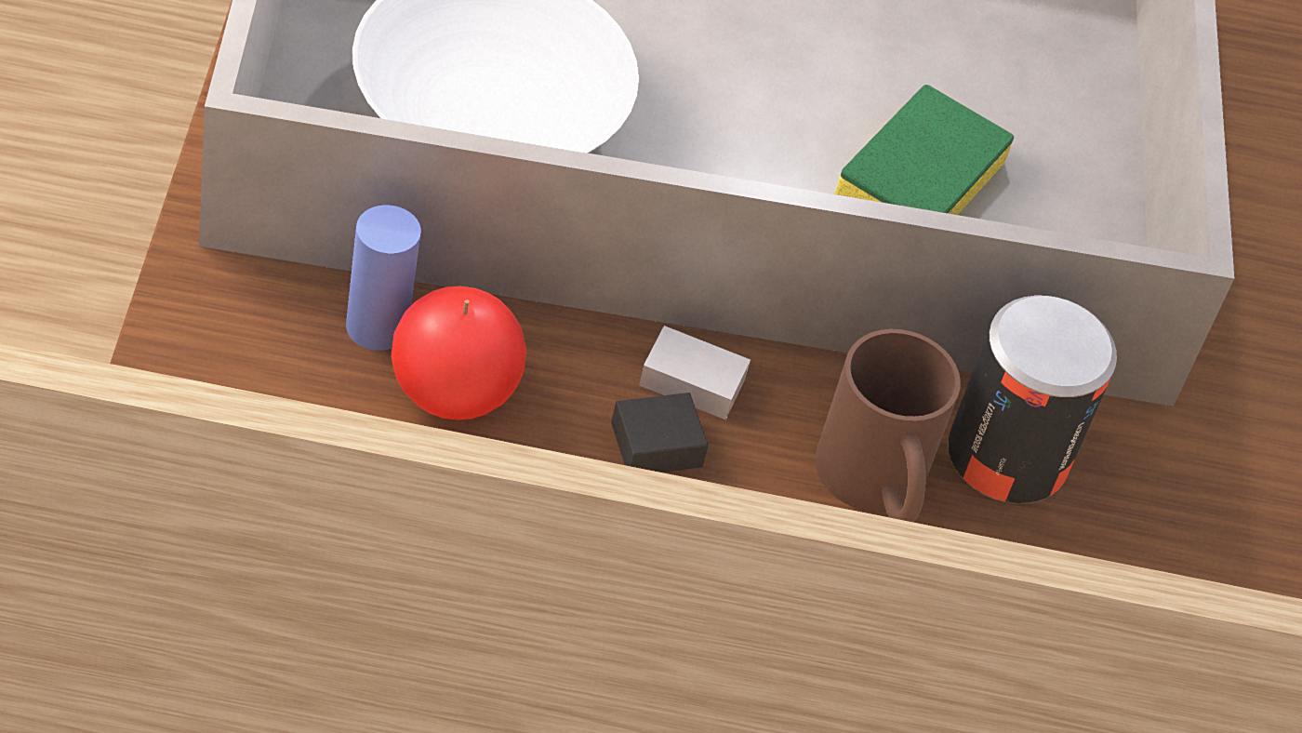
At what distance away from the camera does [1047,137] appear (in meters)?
1.832

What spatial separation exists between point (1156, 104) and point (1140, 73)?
67 mm

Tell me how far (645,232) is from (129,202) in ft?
3.854

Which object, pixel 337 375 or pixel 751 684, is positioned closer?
pixel 751 684

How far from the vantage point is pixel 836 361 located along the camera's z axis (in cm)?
168.4

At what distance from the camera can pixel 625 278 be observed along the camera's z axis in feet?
5.431

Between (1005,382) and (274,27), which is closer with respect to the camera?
(1005,382)

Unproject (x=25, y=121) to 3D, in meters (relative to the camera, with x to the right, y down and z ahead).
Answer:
(-0.614, -0.241, 2.728)

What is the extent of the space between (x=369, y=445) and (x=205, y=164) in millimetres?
457

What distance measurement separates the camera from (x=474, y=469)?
1.201 m

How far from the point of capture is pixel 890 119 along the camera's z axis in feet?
5.853

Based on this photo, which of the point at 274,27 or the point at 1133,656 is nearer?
the point at 1133,656

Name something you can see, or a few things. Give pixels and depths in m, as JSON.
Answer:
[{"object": "block", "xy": [659, 433], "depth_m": 1.600}, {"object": "can", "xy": [1030, 398], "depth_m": 1.559}]

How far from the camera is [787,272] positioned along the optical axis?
1.639 meters

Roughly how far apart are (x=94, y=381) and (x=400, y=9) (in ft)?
2.021

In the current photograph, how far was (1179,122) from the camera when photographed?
5.735ft

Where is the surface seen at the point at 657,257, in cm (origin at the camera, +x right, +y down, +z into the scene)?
(0.4, -6.4, 163.9)

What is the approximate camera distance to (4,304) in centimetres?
258.0
